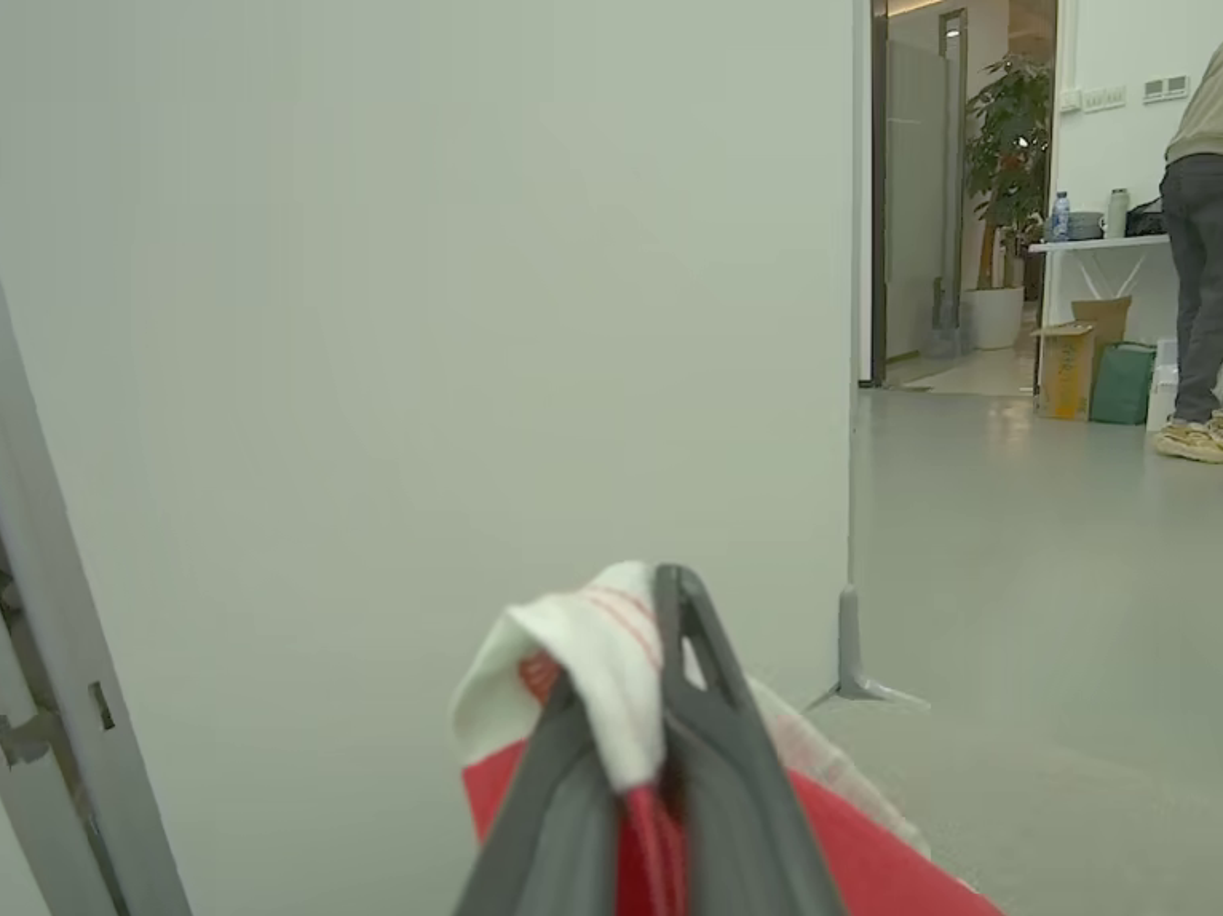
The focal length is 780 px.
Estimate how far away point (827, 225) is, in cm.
100.9
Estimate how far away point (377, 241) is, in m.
0.585
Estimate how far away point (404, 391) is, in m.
0.622
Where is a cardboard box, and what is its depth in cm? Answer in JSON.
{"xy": [1067, 340], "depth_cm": 310.2}
